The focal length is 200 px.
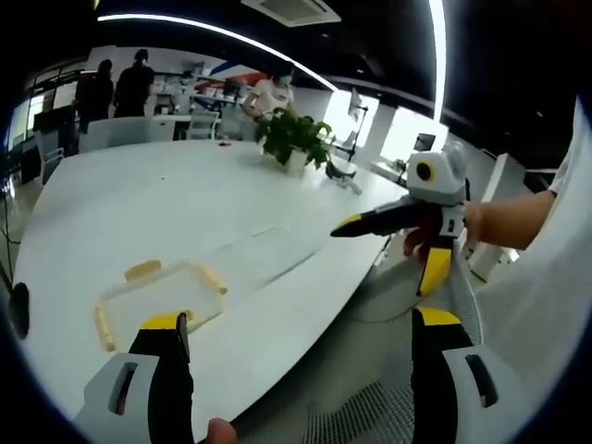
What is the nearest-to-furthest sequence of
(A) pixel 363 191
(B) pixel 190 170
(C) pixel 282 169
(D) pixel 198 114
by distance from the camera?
(B) pixel 190 170 → (C) pixel 282 169 → (A) pixel 363 191 → (D) pixel 198 114

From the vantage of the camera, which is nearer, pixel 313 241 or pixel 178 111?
pixel 313 241

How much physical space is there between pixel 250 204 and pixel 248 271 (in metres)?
0.25

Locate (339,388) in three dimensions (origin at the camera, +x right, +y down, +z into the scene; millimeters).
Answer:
(41, 176, 150)

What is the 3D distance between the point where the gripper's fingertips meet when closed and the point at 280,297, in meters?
0.18

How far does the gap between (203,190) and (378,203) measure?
78.0cm

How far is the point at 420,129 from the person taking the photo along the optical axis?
4.18 meters

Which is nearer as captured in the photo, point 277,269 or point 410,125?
point 277,269

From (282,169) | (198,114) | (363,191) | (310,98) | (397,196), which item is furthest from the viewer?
(310,98)

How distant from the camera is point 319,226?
52.9 cm

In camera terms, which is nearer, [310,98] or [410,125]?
[410,125]

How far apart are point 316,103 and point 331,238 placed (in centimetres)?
635.8

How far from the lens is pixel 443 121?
3707 mm

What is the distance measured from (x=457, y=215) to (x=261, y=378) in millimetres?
291

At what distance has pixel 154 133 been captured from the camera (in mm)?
1974

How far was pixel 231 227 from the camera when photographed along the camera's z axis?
15.87 inches

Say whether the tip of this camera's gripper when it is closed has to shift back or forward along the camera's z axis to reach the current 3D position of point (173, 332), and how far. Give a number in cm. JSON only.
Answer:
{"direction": "back", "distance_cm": 5.7}

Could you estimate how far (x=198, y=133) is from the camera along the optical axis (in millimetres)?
2522

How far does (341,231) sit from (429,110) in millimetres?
5748

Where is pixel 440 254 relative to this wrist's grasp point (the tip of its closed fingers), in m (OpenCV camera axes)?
(0.131, -0.021, 0.022)

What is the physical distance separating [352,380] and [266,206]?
461 millimetres

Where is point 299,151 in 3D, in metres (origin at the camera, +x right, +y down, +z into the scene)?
(-0.007, -0.313, 0.818)

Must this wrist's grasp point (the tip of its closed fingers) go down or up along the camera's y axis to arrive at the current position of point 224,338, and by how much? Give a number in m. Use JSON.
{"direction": "down", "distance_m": 0.091}

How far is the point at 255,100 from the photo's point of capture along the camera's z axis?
1388mm

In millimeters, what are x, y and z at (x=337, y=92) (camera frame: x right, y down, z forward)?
(1124, -4059, 5043)

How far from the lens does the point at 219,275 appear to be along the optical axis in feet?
0.93

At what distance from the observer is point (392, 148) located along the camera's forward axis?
469.8 centimetres
